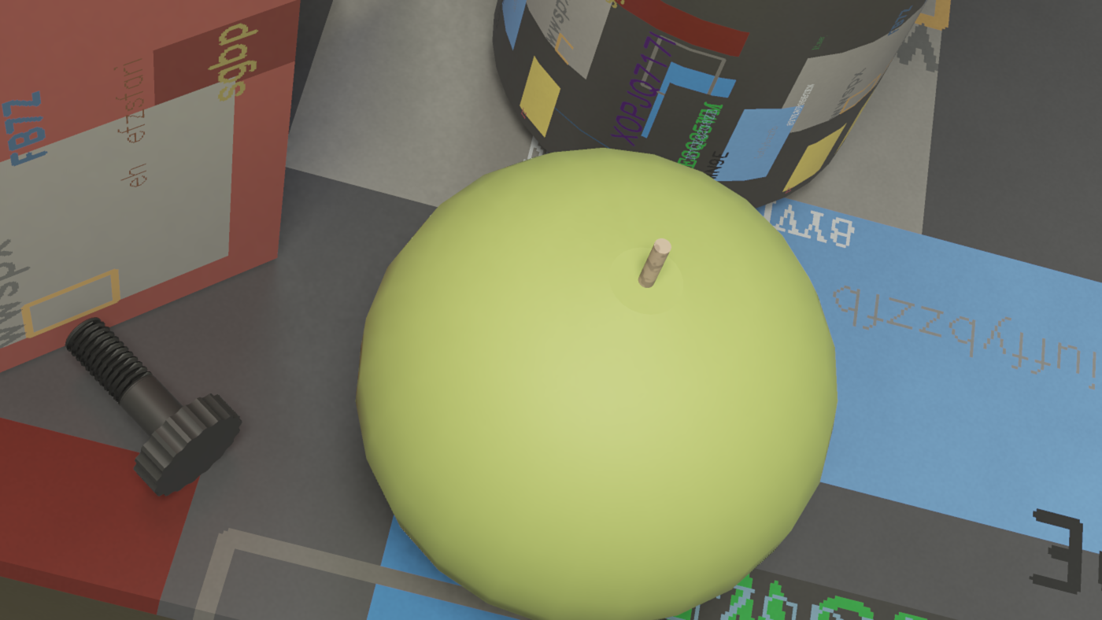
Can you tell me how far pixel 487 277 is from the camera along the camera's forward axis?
257mm

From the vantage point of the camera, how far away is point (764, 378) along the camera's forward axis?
0.843 ft

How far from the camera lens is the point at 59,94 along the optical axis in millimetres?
247

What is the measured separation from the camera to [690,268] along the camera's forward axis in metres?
0.258

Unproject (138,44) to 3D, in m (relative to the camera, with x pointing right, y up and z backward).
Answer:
(-0.059, 0.038, -0.247)

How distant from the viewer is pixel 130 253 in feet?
0.970

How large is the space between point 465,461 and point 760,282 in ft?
0.172

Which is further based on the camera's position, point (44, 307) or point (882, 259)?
point (882, 259)

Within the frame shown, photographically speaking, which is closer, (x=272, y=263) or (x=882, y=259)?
(x=272, y=263)

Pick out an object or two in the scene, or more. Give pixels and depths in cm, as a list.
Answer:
- bolt [156,411]: 29.5 cm

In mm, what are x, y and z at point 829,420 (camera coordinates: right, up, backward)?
(44, -17, -273)

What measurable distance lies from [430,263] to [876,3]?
3.52 inches

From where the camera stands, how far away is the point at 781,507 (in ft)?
0.869

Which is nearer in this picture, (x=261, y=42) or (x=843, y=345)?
(x=261, y=42)

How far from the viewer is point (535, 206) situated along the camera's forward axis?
0.263 meters

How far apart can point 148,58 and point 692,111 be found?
0.104m

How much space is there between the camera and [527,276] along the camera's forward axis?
0.255 m

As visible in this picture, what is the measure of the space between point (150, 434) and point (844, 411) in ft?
0.430
